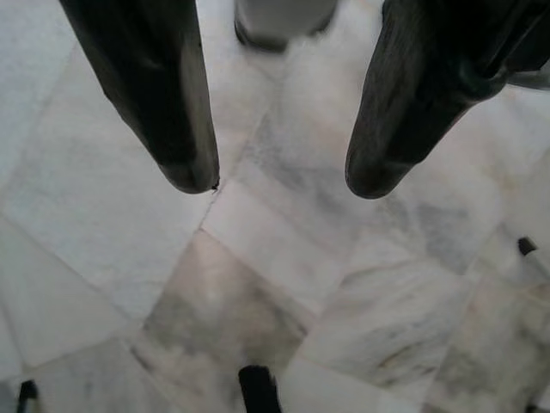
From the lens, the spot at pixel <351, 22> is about 23.0 inches away.
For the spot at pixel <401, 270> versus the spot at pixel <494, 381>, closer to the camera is the spot at pixel <401, 270>.
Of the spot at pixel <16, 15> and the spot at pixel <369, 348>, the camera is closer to the spot at pixel <16, 15>.
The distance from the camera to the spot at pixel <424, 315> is 30.1 inches.
